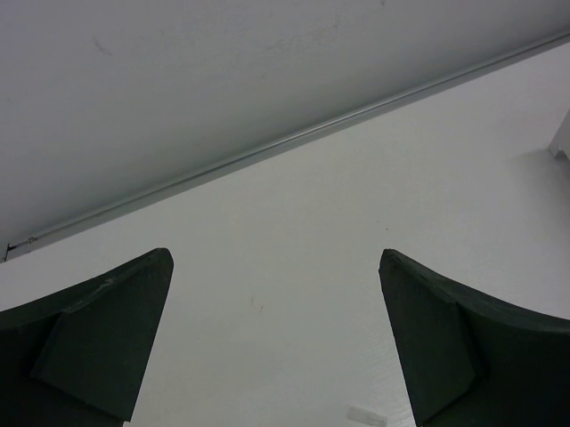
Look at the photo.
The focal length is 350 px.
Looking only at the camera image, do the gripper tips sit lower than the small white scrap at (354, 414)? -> no
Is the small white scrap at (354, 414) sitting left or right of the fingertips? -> right
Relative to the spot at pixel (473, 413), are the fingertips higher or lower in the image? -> higher
